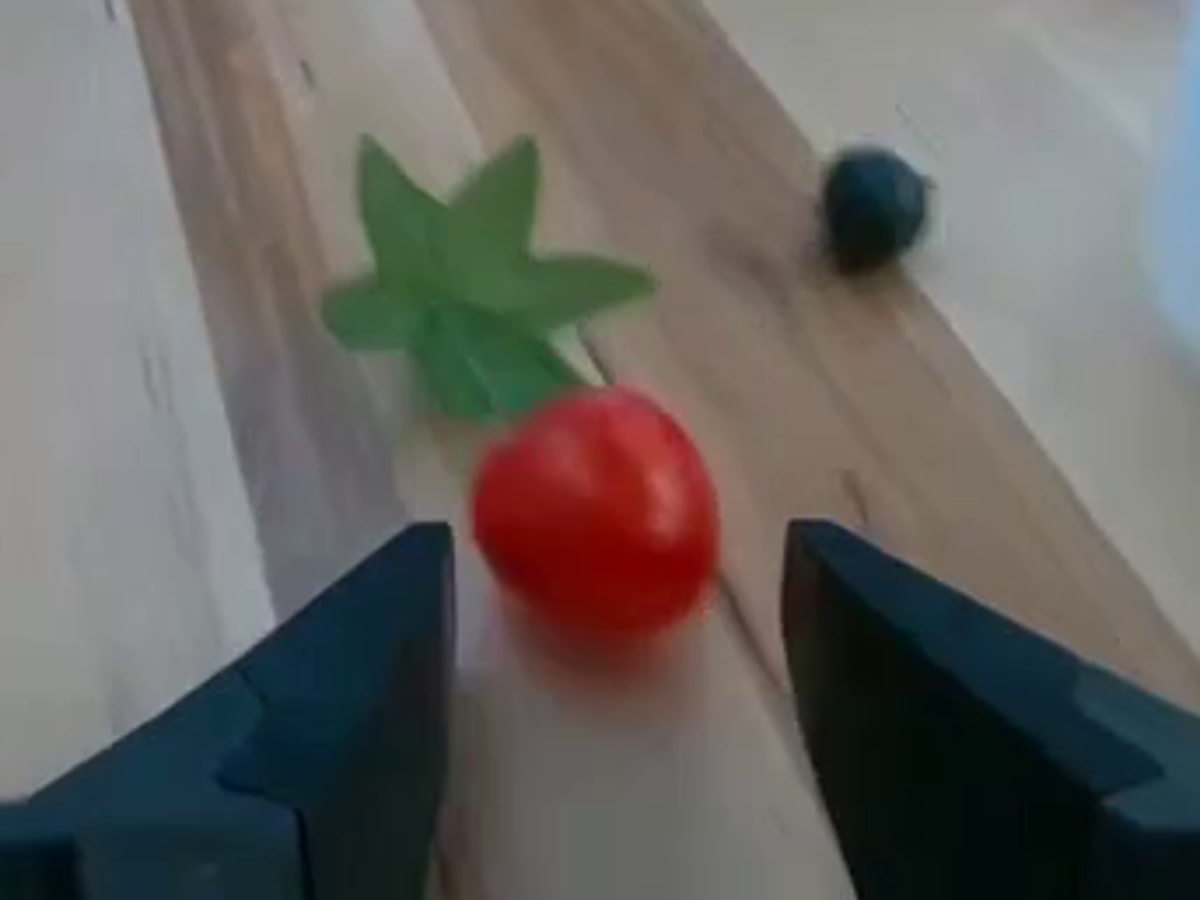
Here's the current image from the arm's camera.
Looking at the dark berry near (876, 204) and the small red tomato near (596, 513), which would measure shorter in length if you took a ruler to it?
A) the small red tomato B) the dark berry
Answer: B
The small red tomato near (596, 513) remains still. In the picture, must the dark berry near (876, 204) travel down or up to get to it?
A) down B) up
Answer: A
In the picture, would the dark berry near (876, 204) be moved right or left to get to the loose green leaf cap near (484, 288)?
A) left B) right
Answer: A
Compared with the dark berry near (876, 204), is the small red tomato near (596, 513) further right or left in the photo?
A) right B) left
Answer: B
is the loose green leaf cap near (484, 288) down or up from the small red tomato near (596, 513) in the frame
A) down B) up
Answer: B
